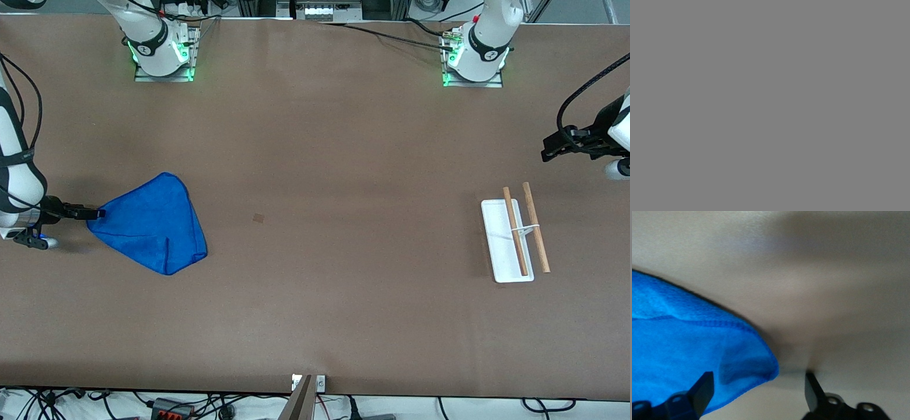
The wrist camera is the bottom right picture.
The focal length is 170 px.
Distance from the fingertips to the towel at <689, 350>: 3 inches.
